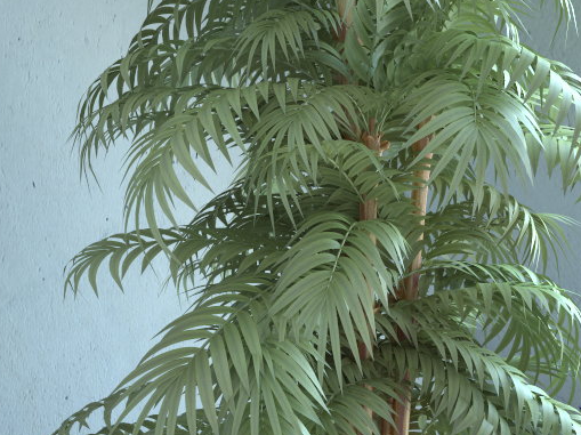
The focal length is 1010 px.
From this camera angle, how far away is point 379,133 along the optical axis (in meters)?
1.47

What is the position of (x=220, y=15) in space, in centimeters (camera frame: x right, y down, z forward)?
(-12, -34, 167)

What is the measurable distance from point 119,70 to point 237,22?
42 centimetres

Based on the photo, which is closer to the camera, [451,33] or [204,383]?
[204,383]

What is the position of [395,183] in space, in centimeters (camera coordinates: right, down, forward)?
(14, -5, 142)

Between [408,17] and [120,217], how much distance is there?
4.15 ft

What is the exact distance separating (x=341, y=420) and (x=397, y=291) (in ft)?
1.10

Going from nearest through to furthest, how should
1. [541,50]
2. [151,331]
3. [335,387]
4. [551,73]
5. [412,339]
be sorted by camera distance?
1. [551,73]
2. [335,387]
3. [412,339]
4. [541,50]
5. [151,331]

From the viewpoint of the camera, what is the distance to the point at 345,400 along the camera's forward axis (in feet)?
4.50

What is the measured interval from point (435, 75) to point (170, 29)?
1.31 metres

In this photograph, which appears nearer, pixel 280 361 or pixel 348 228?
pixel 280 361

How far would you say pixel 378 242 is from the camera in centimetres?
154

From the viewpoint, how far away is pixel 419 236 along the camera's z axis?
151 cm

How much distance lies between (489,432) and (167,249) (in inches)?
20.3

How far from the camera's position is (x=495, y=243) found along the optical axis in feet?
5.52

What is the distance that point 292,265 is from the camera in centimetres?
130

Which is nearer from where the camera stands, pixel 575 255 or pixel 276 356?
pixel 276 356

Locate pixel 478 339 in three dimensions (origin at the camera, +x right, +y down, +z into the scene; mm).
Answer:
(594, 385, 3290)

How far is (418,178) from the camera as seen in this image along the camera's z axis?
4.98 feet

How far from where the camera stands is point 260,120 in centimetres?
128

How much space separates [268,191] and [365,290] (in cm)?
19

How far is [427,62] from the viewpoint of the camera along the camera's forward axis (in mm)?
1365

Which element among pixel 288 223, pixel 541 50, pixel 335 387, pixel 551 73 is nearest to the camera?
pixel 551 73
